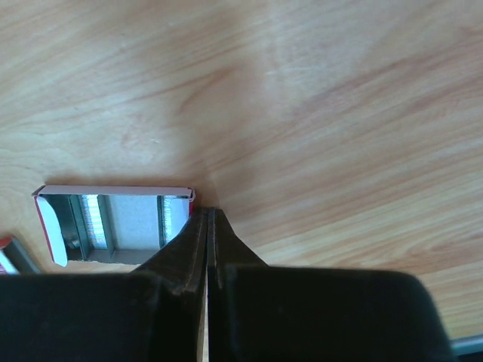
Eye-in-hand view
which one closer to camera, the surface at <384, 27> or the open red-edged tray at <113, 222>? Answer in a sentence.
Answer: Of the surface at <384, 27> and the open red-edged tray at <113, 222>, the lower depth value goes to the surface at <384, 27>.
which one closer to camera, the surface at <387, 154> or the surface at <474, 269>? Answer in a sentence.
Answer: Of the surface at <387, 154> and the surface at <474, 269>, the lower depth value goes to the surface at <387, 154>.
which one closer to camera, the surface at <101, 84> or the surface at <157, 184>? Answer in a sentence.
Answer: Of the surface at <101, 84> and the surface at <157, 184>, the lower depth value goes to the surface at <101, 84>.
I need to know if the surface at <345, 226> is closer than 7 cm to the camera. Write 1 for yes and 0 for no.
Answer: 0
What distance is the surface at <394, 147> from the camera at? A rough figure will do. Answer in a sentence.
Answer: The depth of the surface at <394, 147> is 14 cm.
